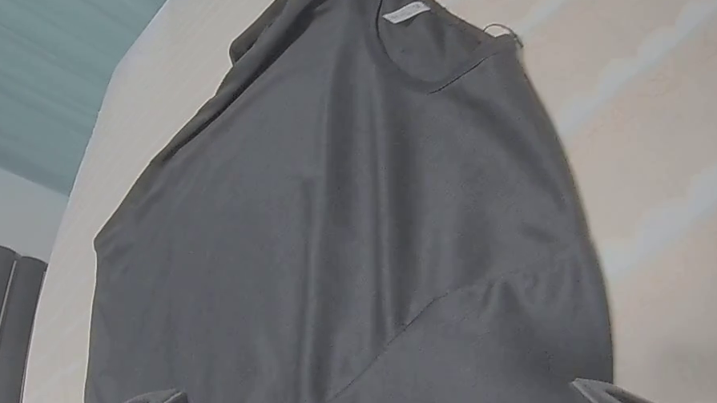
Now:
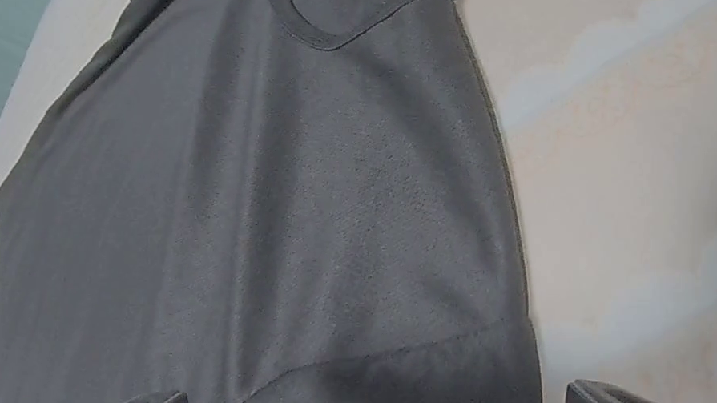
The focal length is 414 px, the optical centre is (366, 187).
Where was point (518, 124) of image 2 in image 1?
[569, 129]
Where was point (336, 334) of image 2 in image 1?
[466, 273]
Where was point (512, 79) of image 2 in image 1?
[561, 102]
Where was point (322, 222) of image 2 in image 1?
[445, 205]
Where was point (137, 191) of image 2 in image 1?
[272, 210]
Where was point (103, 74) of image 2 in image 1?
[210, 126]
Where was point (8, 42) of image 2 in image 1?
[70, 106]
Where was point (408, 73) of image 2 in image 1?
[491, 104]
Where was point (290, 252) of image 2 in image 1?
[423, 229]
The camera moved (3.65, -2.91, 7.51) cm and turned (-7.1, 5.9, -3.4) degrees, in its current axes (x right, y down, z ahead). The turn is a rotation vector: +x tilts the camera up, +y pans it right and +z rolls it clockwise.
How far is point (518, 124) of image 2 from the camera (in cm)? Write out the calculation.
In image 1: (569, 129)
Lens distortion: too large to triangulate
Estimated depth ≈ 13.1 cm
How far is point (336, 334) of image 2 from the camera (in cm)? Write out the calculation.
In image 1: (466, 273)
Lens distortion: small
Corrected for the turn = (466, 273) rotated by (7.1, -5.9, 3.4) degrees = (417, 224)
Shift in y = 224 - 334 = -110 px
Pixels from centre = 224 - 187 = 37 px
Depth = (focal length × move down - pixels from centre × move ahead) / shift = (414 × (-2.91) - 37 × 7.51) / (-110) = (-1204.74 - 277.87) / (-110) = -1482.61 / (-110) = 13.5 cm
